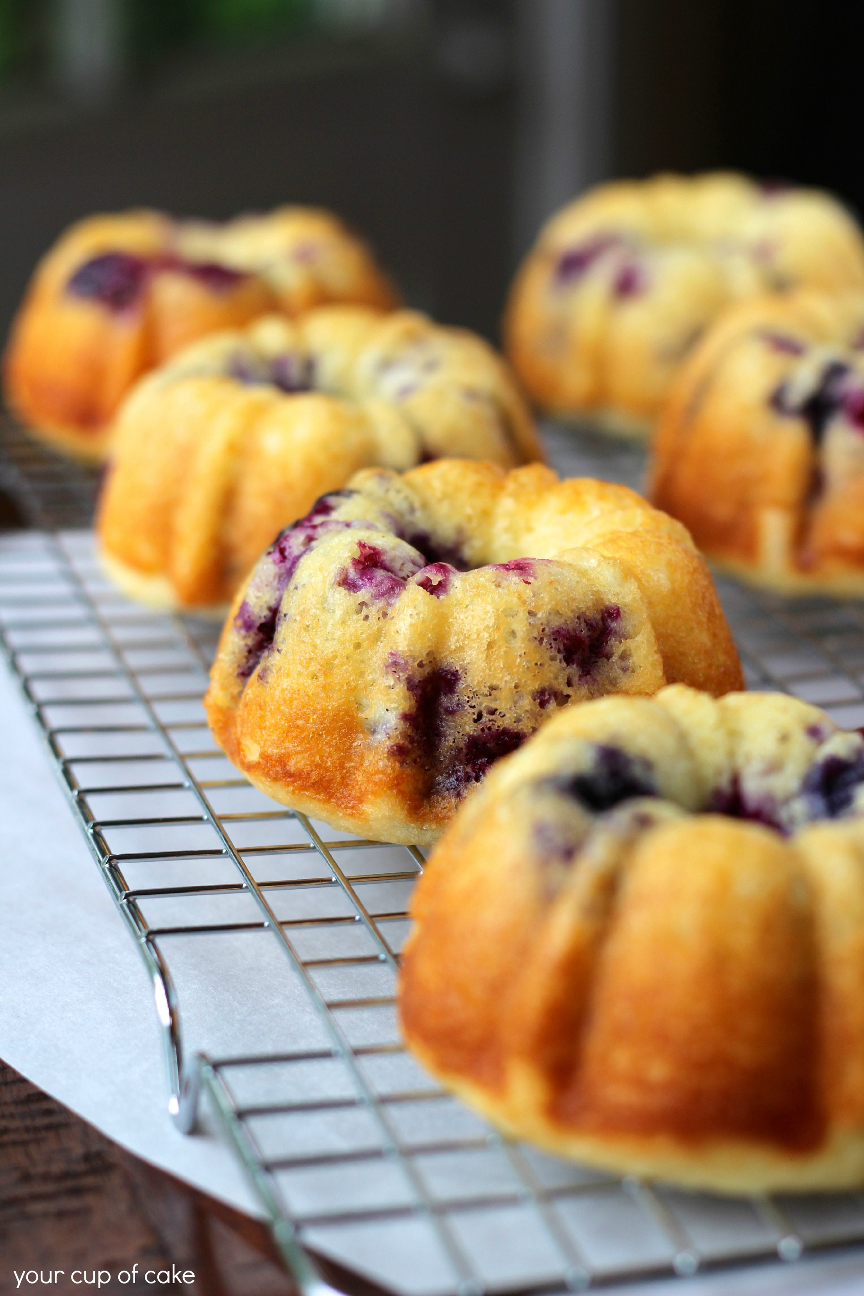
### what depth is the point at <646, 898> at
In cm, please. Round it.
35 centimetres.

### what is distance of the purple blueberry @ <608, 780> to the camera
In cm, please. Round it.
37 centimetres.

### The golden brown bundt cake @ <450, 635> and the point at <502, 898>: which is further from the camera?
The golden brown bundt cake @ <450, 635>.

